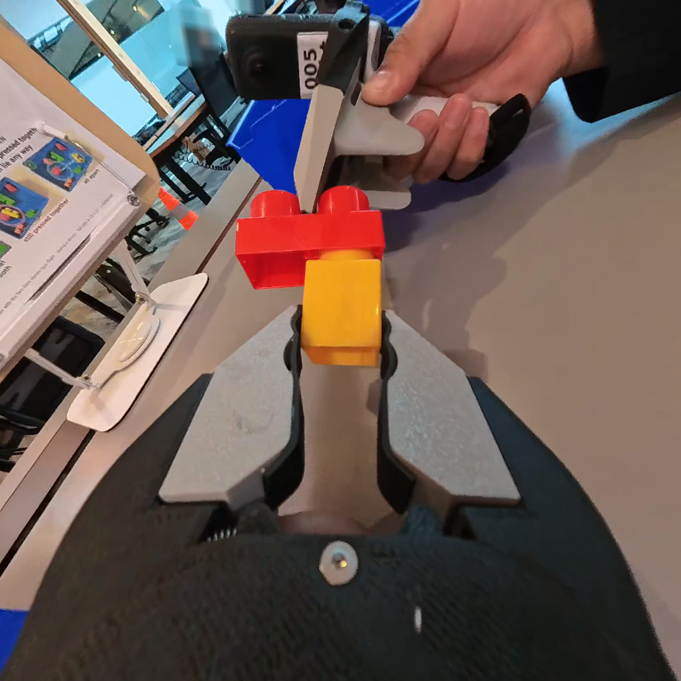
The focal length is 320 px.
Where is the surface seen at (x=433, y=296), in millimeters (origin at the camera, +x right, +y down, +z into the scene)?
(61, -29, 211)

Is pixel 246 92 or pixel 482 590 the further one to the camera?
pixel 246 92

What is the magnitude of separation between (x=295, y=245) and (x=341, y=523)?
137 mm

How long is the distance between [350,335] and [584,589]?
89 mm

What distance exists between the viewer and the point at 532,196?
212 mm

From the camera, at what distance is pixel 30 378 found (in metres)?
1.522

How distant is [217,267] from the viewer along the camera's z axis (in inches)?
17.53

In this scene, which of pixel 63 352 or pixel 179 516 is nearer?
pixel 179 516

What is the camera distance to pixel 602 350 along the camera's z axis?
0.143m

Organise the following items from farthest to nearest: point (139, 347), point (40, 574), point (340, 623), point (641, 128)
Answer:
point (139, 347) > point (40, 574) > point (641, 128) > point (340, 623)

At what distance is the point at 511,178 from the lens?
0.764 feet

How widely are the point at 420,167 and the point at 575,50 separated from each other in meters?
0.101

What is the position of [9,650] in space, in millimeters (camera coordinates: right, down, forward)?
(-218, 204, 215)

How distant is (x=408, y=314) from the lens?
21.5cm

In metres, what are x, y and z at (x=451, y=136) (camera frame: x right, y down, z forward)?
(0.066, -0.120, 0.189)

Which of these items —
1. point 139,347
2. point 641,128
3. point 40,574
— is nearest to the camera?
point 641,128

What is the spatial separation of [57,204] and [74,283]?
0.251 feet

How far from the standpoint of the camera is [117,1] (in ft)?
15.972

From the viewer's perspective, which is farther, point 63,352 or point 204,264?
point 63,352

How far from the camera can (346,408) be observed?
0.200m

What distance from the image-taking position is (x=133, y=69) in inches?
178.72

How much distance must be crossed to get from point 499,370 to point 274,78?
250 millimetres

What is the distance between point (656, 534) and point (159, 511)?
5.85 inches
